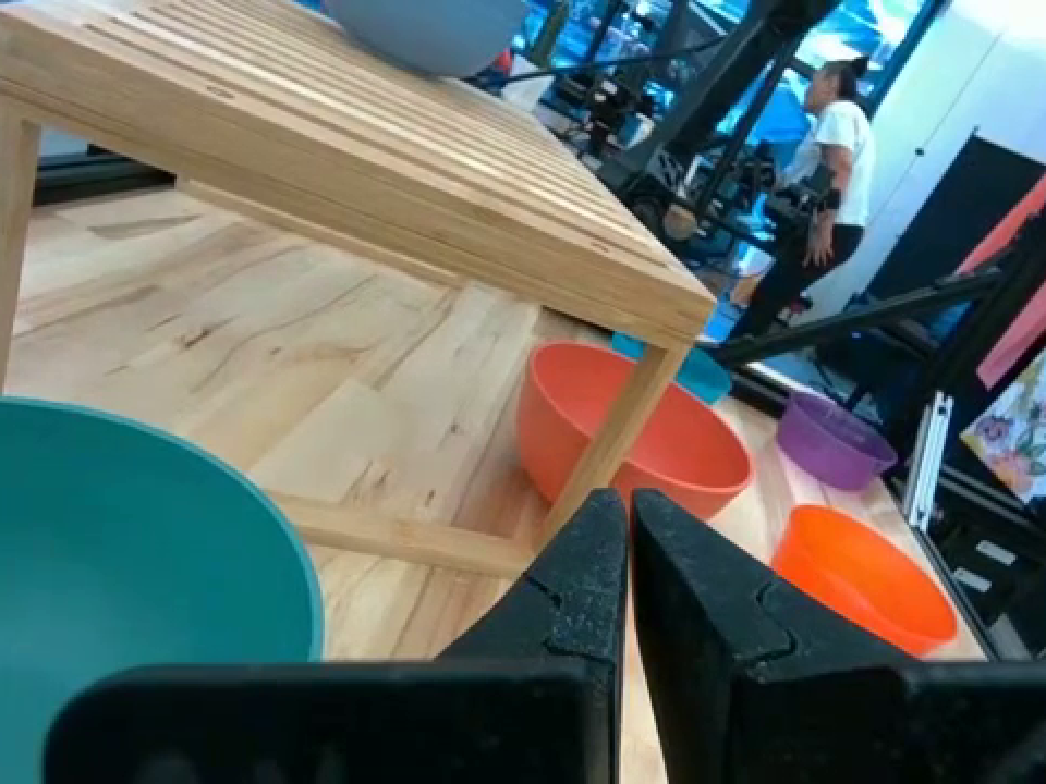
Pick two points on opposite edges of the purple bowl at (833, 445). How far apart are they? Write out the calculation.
Physical size ≈ 10.9 cm
Edges: (785, 413), (877, 475)
Size in the image = √((877 - 785)² + (475 - 413)²) = 111 px
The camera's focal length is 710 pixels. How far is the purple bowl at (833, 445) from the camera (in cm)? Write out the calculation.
Distance from the camera = focal length × physical size / size in the image = 710 × 10.9 / 111 = 69.7 cm
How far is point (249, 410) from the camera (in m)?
0.39
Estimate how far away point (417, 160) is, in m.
0.27
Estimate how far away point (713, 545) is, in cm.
8.3
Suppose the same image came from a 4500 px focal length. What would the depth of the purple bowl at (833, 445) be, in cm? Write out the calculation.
Distance from the camera = focal length × physical size / size in the image = 4500 × 10.9 / 111 = 441.9 cm
